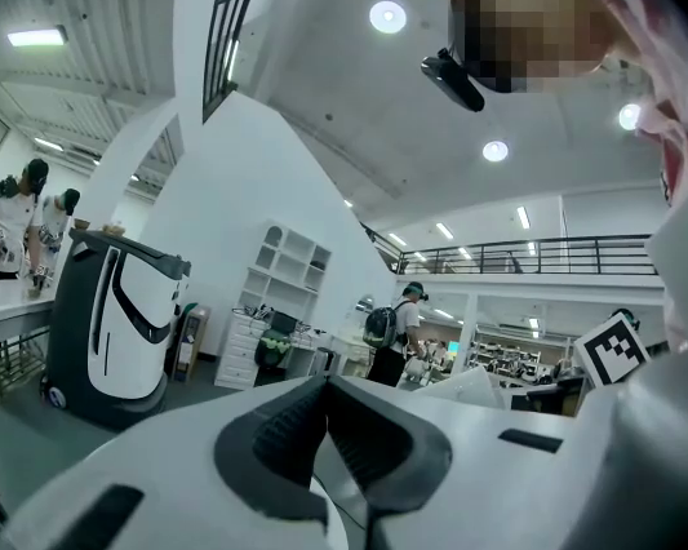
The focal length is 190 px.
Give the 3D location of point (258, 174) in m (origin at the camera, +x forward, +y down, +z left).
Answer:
(2.224, -1.319, 1.082)

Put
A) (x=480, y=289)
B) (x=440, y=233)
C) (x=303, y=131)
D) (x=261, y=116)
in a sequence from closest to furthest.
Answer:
1. (x=261, y=116)
2. (x=480, y=289)
3. (x=303, y=131)
4. (x=440, y=233)

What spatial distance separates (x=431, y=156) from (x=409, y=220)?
7.599 ft

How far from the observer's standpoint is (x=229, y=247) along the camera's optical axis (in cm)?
201.8

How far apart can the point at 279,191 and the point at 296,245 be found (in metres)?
0.781

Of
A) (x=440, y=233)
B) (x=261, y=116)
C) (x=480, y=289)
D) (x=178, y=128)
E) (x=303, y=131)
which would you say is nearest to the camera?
(x=178, y=128)

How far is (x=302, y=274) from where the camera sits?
2411mm

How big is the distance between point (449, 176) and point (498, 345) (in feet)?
16.418

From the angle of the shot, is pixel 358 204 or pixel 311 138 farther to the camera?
pixel 358 204

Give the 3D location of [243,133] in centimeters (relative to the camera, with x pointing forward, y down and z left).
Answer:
(208.8, -194.3, 131.3)

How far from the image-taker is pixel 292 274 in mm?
2374

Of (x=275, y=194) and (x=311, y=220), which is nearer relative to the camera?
(x=275, y=194)

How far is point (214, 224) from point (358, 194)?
250.19 inches

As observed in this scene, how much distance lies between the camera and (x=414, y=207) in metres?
6.670

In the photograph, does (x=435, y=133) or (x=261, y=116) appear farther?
(x=435, y=133)

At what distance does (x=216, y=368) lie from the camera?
5.775 ft

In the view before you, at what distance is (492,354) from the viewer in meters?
3.506

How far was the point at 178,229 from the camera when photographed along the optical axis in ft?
5.563

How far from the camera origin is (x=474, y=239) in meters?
6.344

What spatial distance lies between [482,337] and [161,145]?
7.177 m

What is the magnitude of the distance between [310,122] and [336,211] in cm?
411.9

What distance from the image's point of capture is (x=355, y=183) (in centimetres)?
682.3

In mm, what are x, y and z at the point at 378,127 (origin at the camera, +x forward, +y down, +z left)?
(4594, -4028, -1028)
